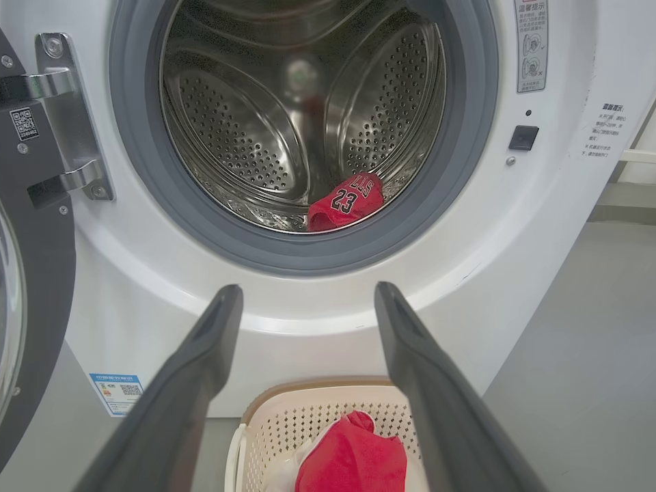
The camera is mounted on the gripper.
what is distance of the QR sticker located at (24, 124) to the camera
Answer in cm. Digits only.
21.7
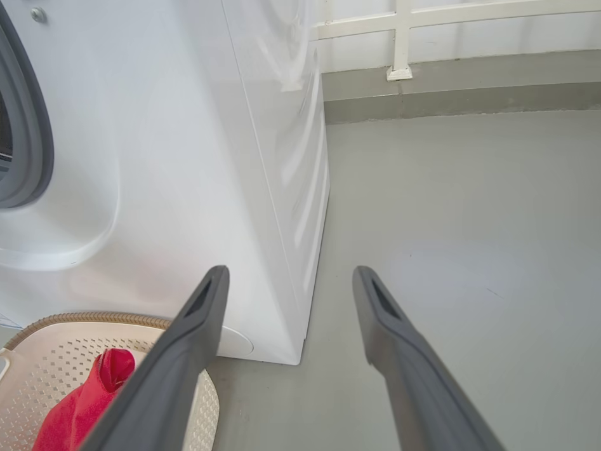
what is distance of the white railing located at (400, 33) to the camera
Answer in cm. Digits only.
96.3
